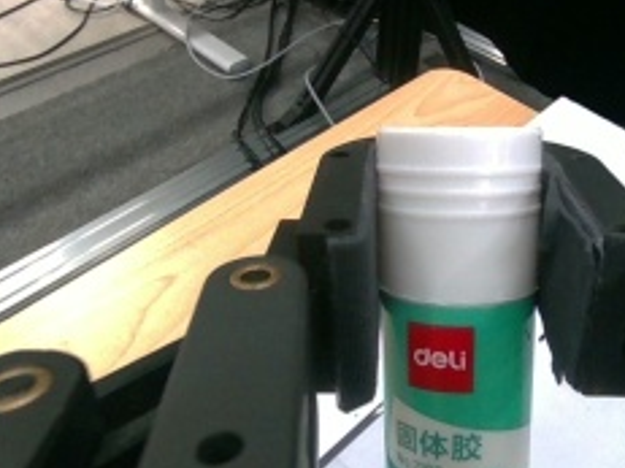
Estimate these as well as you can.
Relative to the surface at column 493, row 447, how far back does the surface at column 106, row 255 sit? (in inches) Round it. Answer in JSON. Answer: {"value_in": 41}
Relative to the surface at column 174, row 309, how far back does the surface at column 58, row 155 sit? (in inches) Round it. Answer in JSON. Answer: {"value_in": 40}
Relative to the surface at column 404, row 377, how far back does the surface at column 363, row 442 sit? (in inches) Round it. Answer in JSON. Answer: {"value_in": 5}
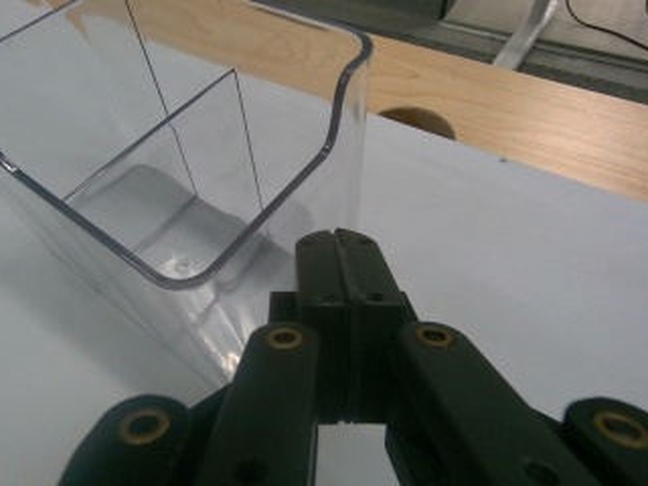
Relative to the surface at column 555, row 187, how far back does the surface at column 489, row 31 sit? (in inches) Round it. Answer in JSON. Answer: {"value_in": 46}
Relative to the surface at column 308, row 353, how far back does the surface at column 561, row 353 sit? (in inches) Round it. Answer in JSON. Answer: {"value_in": 3}
